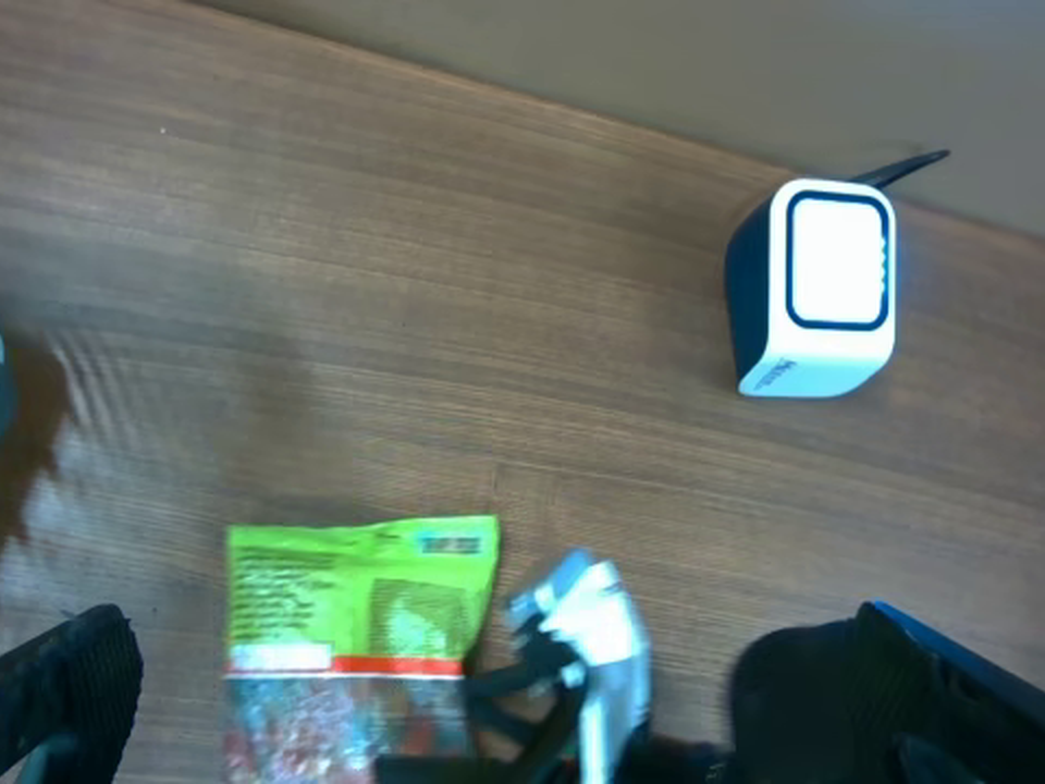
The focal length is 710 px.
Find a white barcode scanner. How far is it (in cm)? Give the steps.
Location: (813, 247)
Opposite edges: (732, 241), (896, 287)
Apparent span = sqrt((896 - 732)**2 + (287 - 241)**2) = 170 px
Actual span ~ 10.4 cm
Distance from the camera = focal length * actual span / apparent span = 710 * 10.4 / 170 = 43.4 cm
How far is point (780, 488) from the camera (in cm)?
45.7
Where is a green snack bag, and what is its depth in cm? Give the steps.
Location: (358, 599)
Opposite edges: (227, 650), (466, 650)
Apparent span = 466 - 227 = 239 px
Actual span ~ 11.9 cm
Distance from the camera = focal length * actual span / apparent span = 710 * 11.9 / 239 = 35.4 cm
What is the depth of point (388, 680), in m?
0.35
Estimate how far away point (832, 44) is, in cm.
44.6
